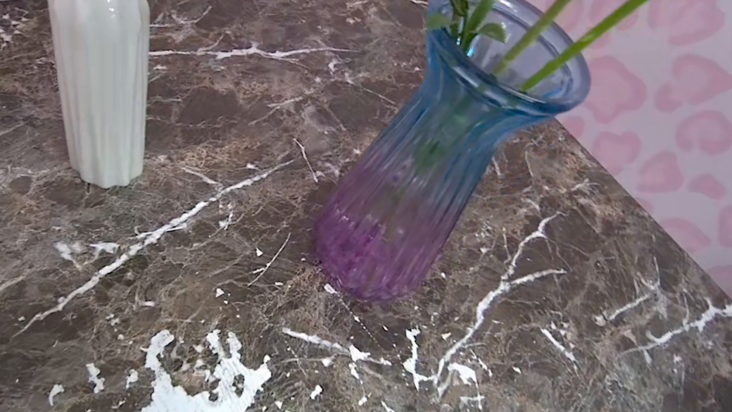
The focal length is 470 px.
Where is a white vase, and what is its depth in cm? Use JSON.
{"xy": [98, 7], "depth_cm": 27.8}
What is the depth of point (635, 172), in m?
0.684
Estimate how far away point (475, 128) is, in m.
0.277
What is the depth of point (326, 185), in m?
0.475
